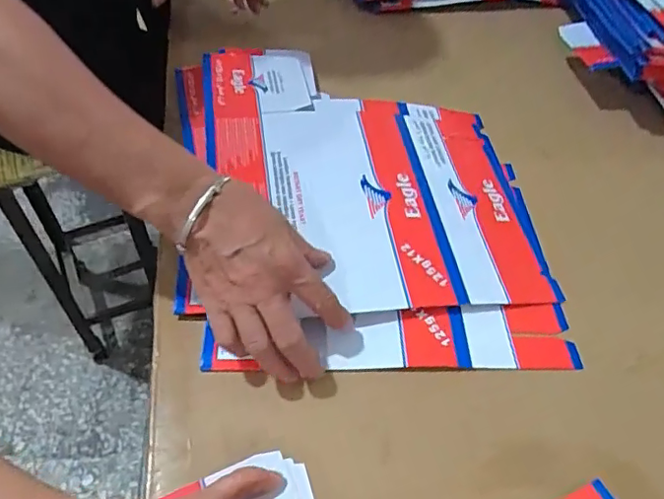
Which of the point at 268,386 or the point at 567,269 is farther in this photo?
the point at 567,269

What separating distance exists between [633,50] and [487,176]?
0.20m

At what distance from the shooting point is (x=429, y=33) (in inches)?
28.25

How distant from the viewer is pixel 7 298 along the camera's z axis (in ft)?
4.05

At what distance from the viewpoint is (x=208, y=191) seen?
14.68 inches

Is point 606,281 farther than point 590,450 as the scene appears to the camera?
Yes

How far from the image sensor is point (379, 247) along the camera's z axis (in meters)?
0.46

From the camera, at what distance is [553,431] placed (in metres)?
0.39

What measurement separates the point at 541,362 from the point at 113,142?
0.35m

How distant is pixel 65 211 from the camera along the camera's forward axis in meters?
1.41

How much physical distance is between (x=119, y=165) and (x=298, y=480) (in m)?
0.24

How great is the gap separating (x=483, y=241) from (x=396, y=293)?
0.10 meters

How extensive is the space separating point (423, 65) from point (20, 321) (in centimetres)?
103.1

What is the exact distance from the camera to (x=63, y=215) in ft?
4.60

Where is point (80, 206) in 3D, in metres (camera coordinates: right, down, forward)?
(-0.646, -0.110, 1.409)

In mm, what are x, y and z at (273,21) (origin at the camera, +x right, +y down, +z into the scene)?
(-78, -305, 733)

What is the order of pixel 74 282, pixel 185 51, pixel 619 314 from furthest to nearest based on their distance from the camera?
pixel 74 282
pixel 185 51
pixel 619 314

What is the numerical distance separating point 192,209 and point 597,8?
531mm

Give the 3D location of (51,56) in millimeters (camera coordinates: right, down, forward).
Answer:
(-182, -125, 356)

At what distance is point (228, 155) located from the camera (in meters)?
0.52

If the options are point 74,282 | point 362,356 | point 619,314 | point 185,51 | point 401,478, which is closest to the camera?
point 401,478

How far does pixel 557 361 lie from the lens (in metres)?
0.43

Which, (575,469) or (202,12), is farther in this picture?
(202,12)
